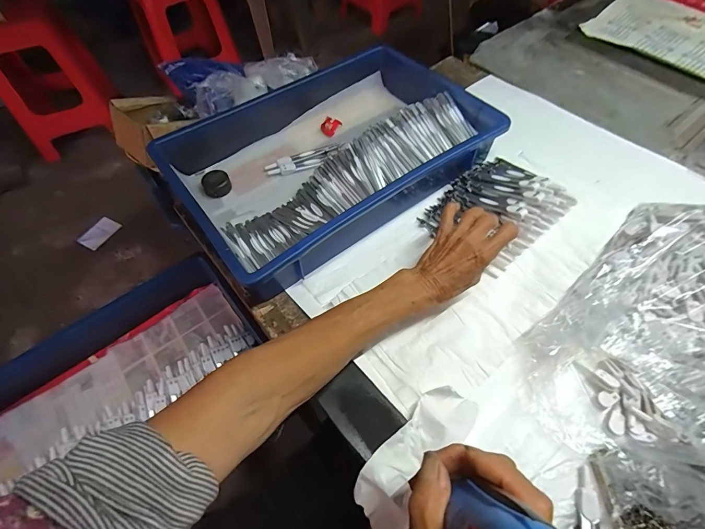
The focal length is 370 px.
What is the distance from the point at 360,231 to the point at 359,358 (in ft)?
0.566

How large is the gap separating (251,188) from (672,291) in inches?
21.15

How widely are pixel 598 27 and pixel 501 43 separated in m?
0.214

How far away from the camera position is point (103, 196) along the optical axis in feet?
5.779

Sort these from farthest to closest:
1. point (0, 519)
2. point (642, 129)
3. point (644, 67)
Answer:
1. point (644, 67)
2. point (642, 129)
3. point (0, 519)

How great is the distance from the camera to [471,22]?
4.090 ft

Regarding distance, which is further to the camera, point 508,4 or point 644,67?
point 508,4

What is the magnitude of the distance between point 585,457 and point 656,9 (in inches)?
39.28

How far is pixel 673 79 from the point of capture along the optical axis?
68.1 cm

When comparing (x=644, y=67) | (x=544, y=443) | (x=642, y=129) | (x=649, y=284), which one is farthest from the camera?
(x=644, y=67)

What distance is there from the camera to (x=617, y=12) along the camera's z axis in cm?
79.7

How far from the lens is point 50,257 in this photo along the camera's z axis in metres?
1.623

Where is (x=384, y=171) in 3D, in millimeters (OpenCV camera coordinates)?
(44, -128, 506)

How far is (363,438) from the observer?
1.154 ft

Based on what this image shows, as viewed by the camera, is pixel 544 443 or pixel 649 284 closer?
pixel 544 443

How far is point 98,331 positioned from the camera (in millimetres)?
582

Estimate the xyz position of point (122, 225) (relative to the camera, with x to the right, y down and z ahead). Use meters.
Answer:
(-0.958, -0.162, 1.532)

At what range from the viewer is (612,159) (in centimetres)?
55.8

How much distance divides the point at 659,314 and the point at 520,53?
1.920 ft

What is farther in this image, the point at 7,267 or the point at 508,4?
the point at 7,267

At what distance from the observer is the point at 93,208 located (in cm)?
179.4

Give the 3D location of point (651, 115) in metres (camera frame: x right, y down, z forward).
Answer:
(0.512, -0.254, 0.627)
